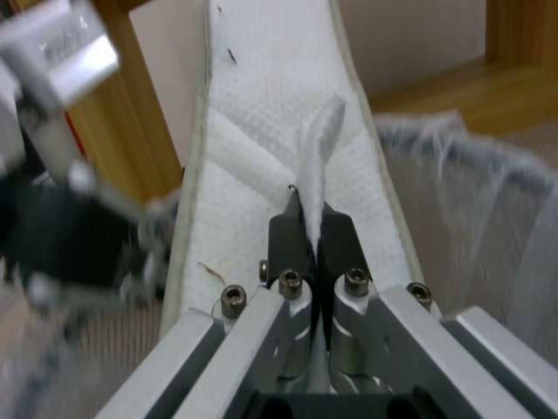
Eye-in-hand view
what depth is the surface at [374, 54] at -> ~113.5 centimeters
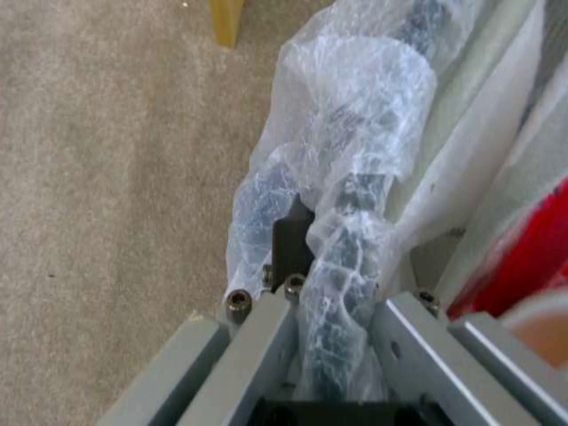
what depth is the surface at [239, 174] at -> ~35.8 centimeters
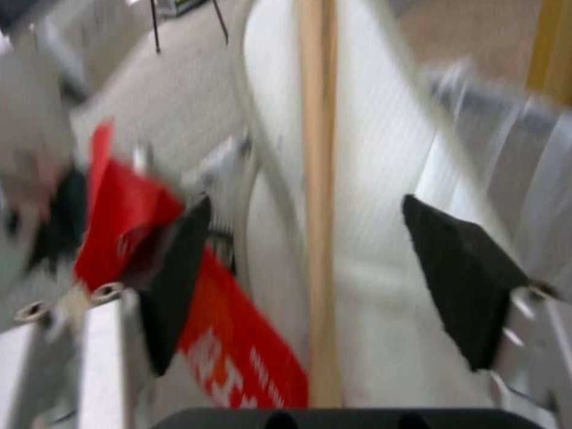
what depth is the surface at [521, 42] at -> ~69.3 centimeters
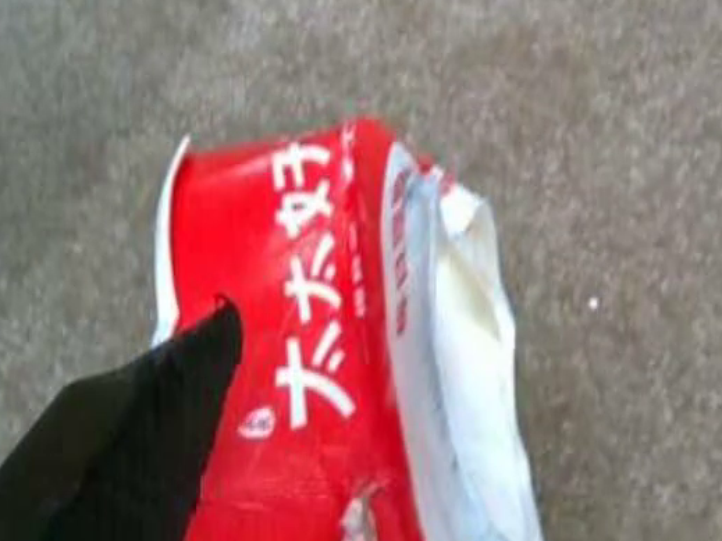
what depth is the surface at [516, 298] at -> ~19.9 centimeters
